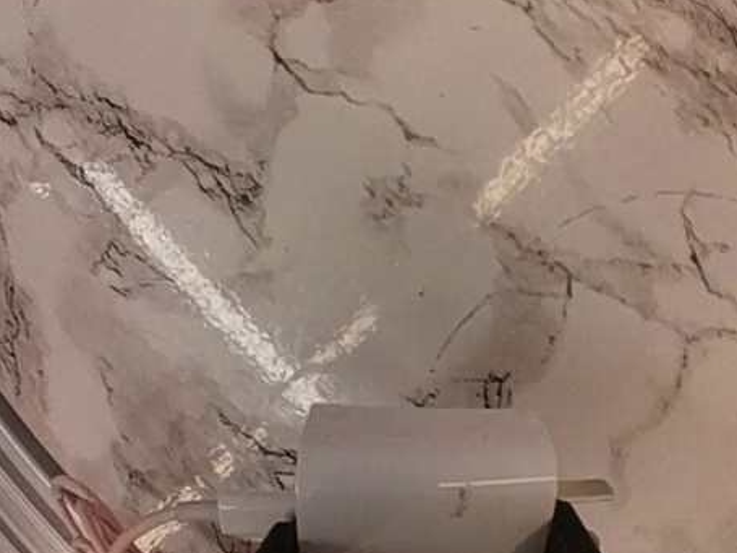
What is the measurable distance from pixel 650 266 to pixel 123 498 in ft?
0.59

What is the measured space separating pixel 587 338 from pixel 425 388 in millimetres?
47

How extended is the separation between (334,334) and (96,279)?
78 millimetres

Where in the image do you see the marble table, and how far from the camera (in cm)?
(381, 120), 14.7 cm

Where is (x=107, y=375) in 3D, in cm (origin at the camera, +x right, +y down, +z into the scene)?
(-8.3, 3.2, 16.4)

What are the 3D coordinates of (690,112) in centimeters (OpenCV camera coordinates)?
(9.1, -4.6, 13.6)

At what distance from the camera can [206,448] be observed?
0.530 feet

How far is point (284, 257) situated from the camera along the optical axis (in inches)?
6.04

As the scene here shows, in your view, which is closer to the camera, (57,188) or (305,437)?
(305,437)

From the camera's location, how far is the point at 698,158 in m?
0.14

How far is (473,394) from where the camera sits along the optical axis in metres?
0.15

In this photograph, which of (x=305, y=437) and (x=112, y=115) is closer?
(x=305, y=437)

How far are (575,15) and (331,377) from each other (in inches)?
4.84

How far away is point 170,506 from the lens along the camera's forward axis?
16.5cm

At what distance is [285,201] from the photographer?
0.15m

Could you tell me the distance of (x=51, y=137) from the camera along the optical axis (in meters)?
0.16

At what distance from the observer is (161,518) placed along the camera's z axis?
16.5cm

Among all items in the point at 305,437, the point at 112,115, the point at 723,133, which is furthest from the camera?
the point at 112,115
